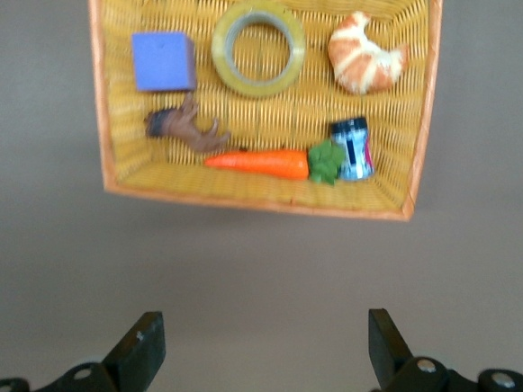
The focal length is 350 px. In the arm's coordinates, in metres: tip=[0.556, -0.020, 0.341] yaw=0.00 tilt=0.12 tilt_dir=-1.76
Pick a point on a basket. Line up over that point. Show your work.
Basket: at (130, 2)
Where the gripper would land: (284, 179)
Offset right in the image: about -0.184 m
Offset up in the image: about 0.221 m
Image right, in the arm's axes = (cos(yaw), sin(yaw)) = (cos(0.00), sin(0.00)) = (1.000, 0.000)
Image up, in the arm's axes = (-sin(yaw), cos(yaw)) = (0.000, 1.000)
Move = offset right * image right + offset up * image up = -0.184 * (1.000, 0.000) + 0.221 * (0.000, 1.000) = (-0.184, 0.221) m
Target = tip + move = (0.556, -0.020) + (-0.184, 0.221) = (0.372, 0.201) m
Length of the move = sqrt((-0.184)^2 + 0.221^2) = 0.288 m
Already lined up (within 0.02 m)? 0.288 >= 0.02, so no
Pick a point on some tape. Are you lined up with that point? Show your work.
Tape: at (256, 11)
Where the gripper would land: (284, 179)
Offset right in the image: about -0.029 m
Offset up in the image: about 0.203 m
Image right, in the arm's axes = (cos(yaw), sin(yaw)) = (cos(0.00), sin(0.00)) = (1.000, 0.000)
Image up, in the arm's axes = (-sin(yaw), cos(yaw)) = (0.000, 1.000)
Move = offset right * image right + offset up * image up = -0.029 * (1.000, 0.000) + 0.203 * (0.000, 1.000) = (-0.029, 0.203) m
Target = tip + move = (0.556, -0.020) + (-0.029, 0.203) = (0.527, 0.183) m
Length of the move = sqrt((-0.029)^2 + 0.203^2) = 0.205 m
Lined up (within 0.02 m)? 0.205 >= 0.02, so no
